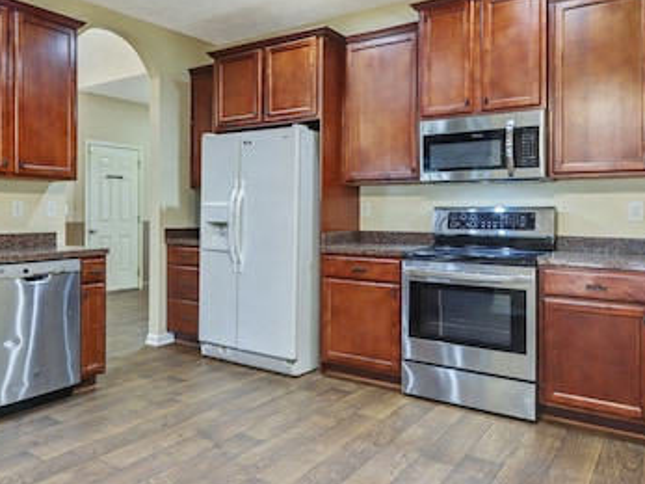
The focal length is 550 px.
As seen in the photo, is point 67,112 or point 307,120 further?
point 307,120

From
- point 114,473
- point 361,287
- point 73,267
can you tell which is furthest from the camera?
point 361,287

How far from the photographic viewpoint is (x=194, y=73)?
472 centimetres

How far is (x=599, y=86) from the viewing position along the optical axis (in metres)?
3.41

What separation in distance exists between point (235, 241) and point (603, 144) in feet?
7.77

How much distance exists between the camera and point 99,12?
392cm

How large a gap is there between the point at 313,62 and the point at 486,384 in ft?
7.82

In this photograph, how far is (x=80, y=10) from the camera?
12.4 ft

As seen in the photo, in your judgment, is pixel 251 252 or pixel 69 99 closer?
pixel 69 99

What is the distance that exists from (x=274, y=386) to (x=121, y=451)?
51.4 inches

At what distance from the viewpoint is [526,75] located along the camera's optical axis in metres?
3.50

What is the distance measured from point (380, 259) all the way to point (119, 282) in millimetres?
4637

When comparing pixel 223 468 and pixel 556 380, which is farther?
pixel 556 380

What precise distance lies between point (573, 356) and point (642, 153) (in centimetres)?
117

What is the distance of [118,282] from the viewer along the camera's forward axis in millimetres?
7165

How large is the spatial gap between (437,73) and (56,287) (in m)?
2.75

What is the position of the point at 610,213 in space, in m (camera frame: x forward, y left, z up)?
(3.66, -1.68, 0.19)

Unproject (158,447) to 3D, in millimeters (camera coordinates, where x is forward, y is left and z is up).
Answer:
(2660, 811, -1001)

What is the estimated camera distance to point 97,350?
3394mm

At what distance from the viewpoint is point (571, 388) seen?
329 centimetres

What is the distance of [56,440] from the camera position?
2636 mm

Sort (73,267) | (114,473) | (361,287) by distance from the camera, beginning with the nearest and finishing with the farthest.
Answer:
(114,473) < (73,267) < (361,287)

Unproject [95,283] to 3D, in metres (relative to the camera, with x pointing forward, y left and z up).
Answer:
(3.37, 1.46, -0.27)
